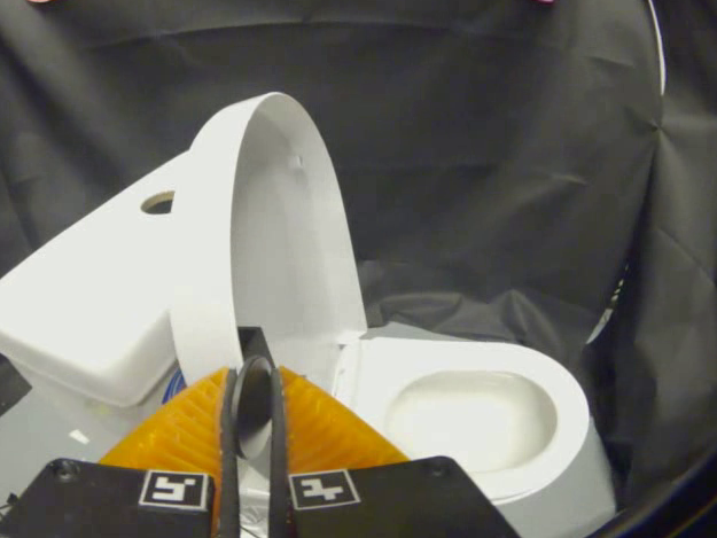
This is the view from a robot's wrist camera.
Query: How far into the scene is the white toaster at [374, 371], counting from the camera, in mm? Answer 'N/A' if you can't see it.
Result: N/A
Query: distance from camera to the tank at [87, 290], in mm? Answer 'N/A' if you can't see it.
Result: approx. 177mm
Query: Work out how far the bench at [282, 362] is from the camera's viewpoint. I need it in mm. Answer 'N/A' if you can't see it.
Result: N/A
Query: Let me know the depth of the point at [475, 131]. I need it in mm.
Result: approx. 895mm
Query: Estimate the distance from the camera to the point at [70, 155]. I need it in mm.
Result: approx. 760mm
